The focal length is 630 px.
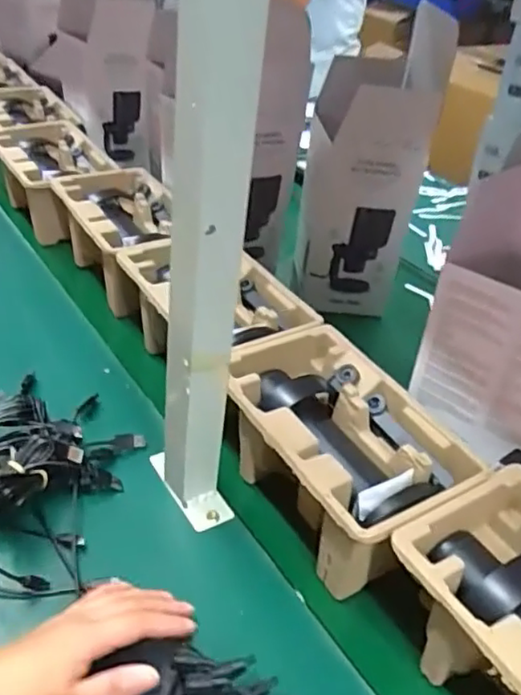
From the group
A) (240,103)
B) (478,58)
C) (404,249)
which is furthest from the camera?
(478,58)

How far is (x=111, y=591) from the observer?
1.531 ft

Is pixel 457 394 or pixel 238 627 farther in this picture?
pixel 457 394

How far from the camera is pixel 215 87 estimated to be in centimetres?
43.0

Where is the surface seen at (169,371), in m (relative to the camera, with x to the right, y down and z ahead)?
(-0.089, 0.024, 0.611)

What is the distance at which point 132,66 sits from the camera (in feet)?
3.439

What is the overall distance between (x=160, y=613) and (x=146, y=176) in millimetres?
644

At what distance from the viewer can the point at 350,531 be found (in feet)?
1.515

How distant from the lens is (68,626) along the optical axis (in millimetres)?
411

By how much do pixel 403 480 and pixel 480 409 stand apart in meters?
0.117

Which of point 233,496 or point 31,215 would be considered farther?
point 31,215

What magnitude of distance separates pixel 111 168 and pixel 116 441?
0.490 meters

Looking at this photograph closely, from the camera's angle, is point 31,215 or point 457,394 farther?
point 31,215

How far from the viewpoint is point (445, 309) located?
55.7 centimetres

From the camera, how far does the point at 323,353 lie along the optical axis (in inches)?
25.45

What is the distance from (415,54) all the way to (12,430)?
61.7 centimetres

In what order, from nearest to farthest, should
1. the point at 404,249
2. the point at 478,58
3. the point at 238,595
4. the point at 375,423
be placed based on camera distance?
the point at 238,595 → the point at 375,423 → the point at 404,249 → the point at 478,58

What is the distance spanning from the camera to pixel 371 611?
0.520 meters

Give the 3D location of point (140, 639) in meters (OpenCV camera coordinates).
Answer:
(-0.082, 0.200, 0.422)

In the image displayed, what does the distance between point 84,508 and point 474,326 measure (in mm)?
382

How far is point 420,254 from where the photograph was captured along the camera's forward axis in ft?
3.383

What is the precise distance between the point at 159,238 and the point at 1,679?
52.2 centimetres

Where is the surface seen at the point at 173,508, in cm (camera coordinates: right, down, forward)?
(-8.0, 14.8, 57.1)
